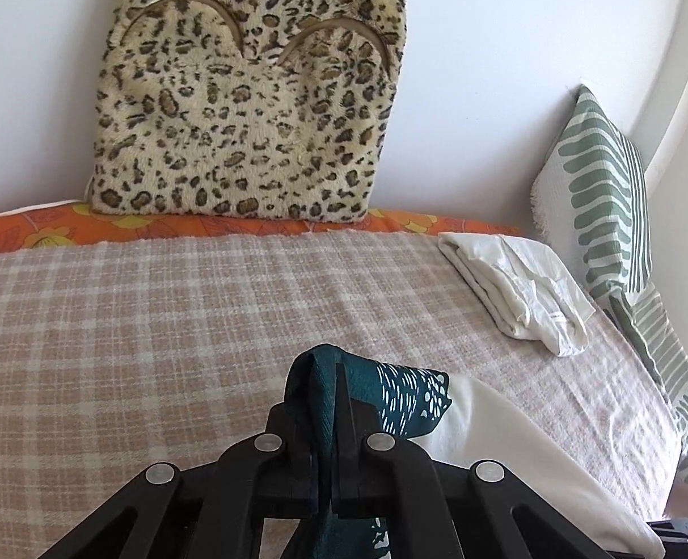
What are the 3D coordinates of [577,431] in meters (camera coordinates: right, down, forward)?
(0.279, 0.177, 0.314)

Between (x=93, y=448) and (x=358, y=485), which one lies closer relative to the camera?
(x=358, y=485)

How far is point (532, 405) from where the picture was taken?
1.065ft

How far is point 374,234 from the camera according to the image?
18.60 inches

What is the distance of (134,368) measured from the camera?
0.22 metres

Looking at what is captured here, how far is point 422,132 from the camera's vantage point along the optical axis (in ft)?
1.83

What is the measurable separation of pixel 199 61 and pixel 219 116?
7.1 cm

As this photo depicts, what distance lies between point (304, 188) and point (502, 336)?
0.31 m

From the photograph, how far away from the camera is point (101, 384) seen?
0.643 feet

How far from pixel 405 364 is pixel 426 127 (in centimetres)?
42.8

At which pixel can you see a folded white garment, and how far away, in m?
(518, 292), 0.396 m

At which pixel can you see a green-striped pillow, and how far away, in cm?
(597, 190), 63.9 cm

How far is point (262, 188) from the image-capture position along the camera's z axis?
396mm

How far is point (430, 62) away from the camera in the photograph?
0.47 meters

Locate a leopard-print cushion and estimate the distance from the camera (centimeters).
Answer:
[251, 93], 34.5 centimeters

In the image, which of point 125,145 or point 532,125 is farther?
point 532,125

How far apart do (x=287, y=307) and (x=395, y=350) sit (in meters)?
0.11

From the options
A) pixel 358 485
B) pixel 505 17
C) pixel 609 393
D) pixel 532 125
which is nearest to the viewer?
pixel 358 485

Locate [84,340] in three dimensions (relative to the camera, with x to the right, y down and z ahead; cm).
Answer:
(-20.2, 4.8, 21.4)

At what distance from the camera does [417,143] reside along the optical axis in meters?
0.57
